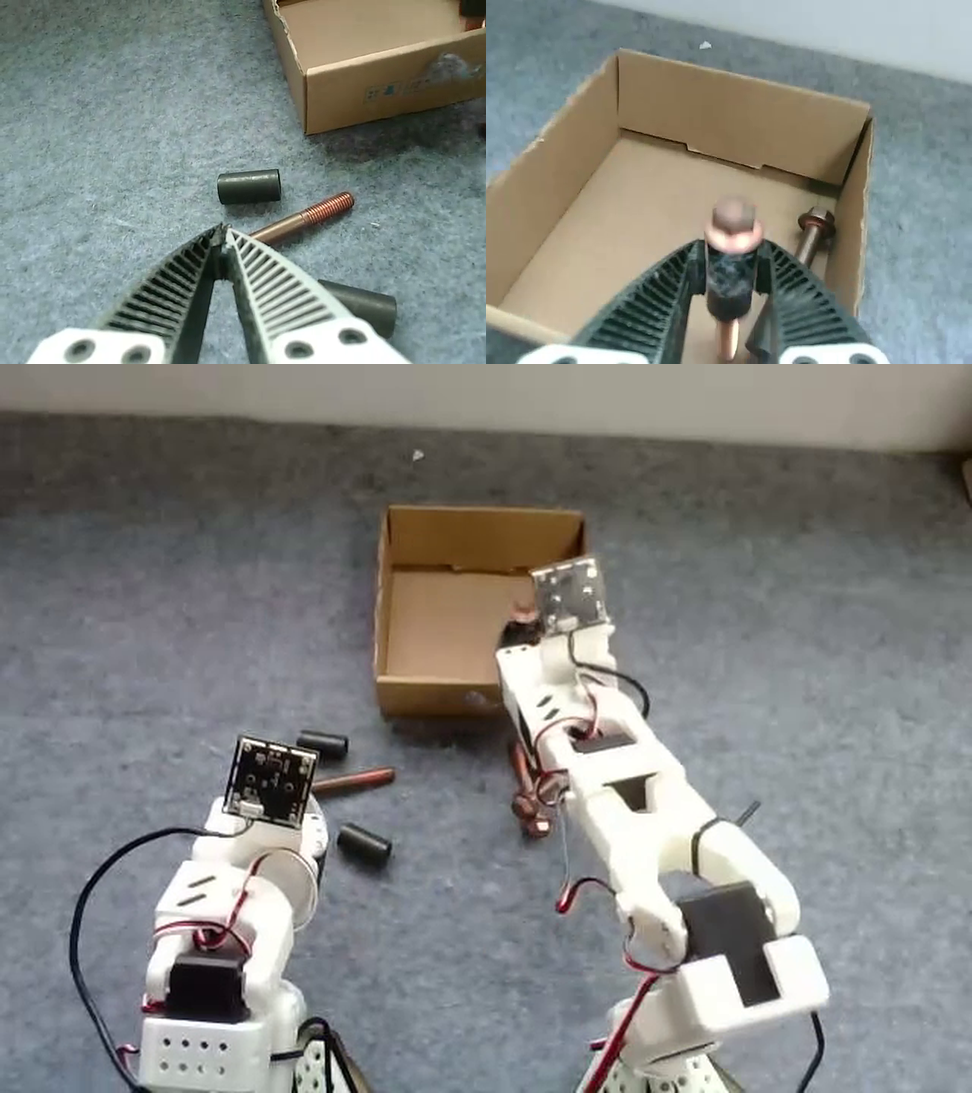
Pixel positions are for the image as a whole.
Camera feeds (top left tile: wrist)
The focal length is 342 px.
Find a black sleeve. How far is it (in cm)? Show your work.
Position in the image: (249, 187)
Opposite edges: (217, 190), (280, 185)
Size in pixels = sqrt((280 - 217)**2 + (190 - 185)**2) = 63 px
Physical size ~ 3.5 cm
Depth = focal length * physical size / size in pixels = 342 * 3.5 / 63 = 19.0 cm
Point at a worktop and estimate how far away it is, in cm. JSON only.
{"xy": [115, 113], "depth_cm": 25.3}
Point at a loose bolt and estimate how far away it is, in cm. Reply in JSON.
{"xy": [304, 218], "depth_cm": 18.0}
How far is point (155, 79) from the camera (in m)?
0.26
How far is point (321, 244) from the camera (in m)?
0.18
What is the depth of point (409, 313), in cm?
15.8
